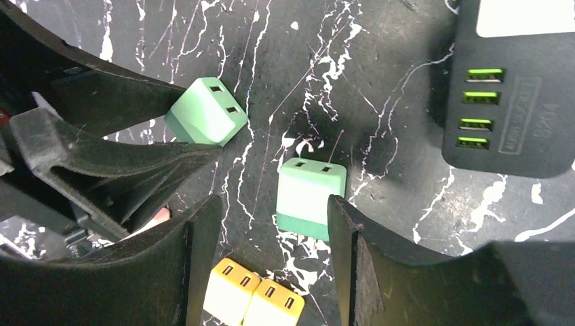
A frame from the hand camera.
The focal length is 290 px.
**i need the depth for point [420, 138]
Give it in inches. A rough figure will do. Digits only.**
7

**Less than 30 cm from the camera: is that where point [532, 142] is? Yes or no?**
Yes.

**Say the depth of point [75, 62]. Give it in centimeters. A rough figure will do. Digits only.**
15

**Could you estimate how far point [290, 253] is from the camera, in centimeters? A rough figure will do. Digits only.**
24

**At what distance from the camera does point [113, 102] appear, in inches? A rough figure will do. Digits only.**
7

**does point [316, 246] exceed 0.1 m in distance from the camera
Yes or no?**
Yes.

